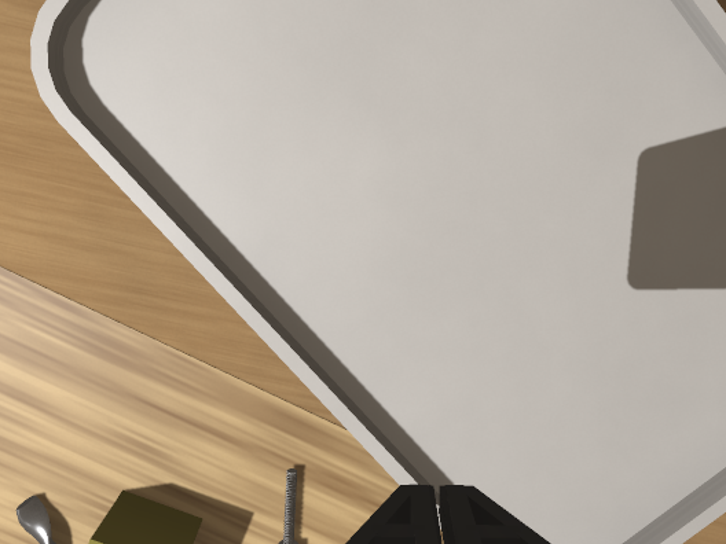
range to the bolt near (289,541): 247 mm
the spot at (55,234) camera range: 230 mm
distance camera to the spot at (565,465): 245 mm
lens-to-tray near (469,208) distance: 226 mm
the spot at (565,465)–the bolt near (289,541) distance: 104 mm
the spot at (619,26) ↔ the tray near (469,208) distance: 73 mm
distance from camera to the spot at (161,100): 219 mm
